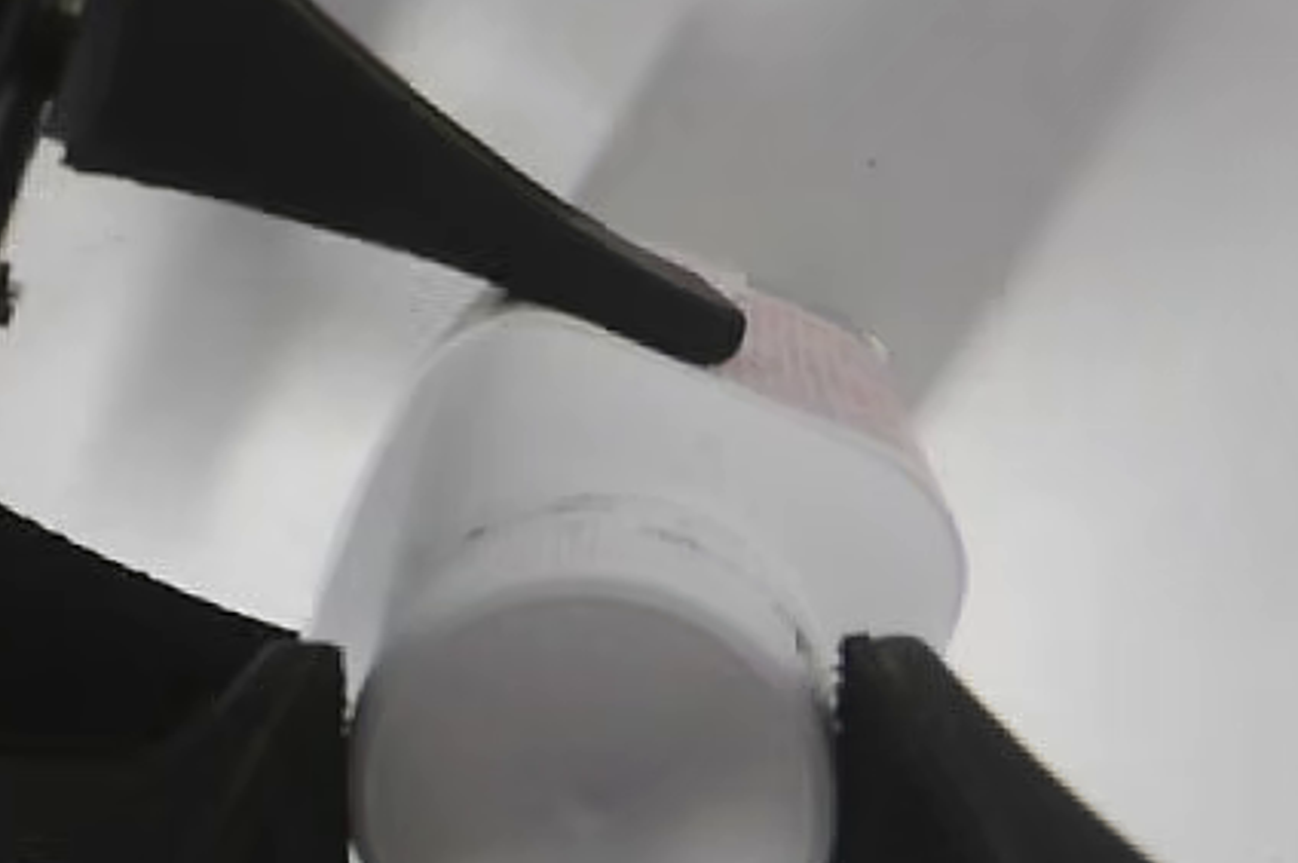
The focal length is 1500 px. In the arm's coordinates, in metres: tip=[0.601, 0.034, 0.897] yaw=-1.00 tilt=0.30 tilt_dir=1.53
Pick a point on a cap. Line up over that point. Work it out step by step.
Cap: at (586, 797)
Where the gripper would land: (598, 752)
Error right in the picture ≈ 0.000 m
Error up in the picture ≈ -0.001 m
Picture right, in the arm's axes = (cos(yaw), sin(yaw)) = (cos(-1.00), sin(-1.00)) = (0.540, -0.841)
Picture up, in the arm's axes = (-sin(yaw), cos(yaw)) = (0.841, 0.540)
Move = error right × picture right + error up × picture up = 0.000 × (0.540, -0.841) + (-0.001) × (0.841, 0.540) = (-0.001, -0.001) m
New position = tip + move = (0.601, 0.034) + (-0.001, -0.001) = (0.600, 0.033) m
Length of the move = √((-0.001)² + (-0.001)²) = 0.001 m
Lined up before the move (within 0.02 m)? 0.001 < 0.02, so yes
